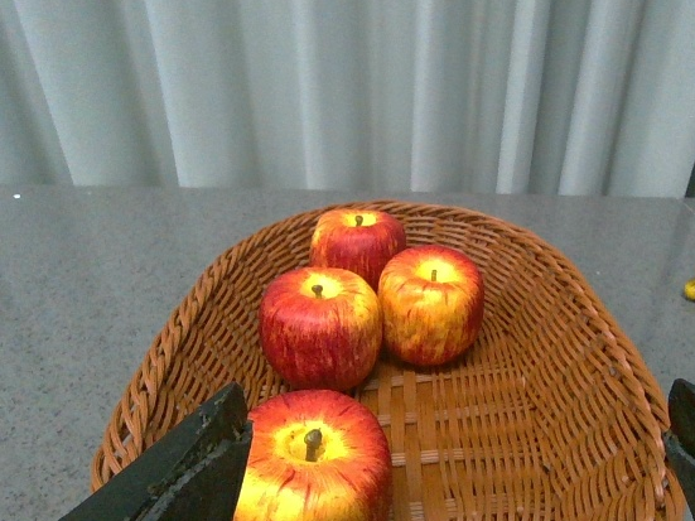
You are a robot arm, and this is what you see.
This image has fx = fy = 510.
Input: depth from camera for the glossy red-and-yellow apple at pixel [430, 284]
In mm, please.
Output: Approximately 293 millimeters
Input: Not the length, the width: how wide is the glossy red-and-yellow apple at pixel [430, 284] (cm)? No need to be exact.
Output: Approximately 6 centimeters
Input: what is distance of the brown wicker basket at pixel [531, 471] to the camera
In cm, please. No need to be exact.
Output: Approximately 25 centimeters
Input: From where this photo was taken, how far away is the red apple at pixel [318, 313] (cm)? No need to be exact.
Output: Approximately 26 centimeters
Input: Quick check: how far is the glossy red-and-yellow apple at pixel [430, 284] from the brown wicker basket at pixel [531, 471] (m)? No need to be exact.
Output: Approximately 0.11 meters
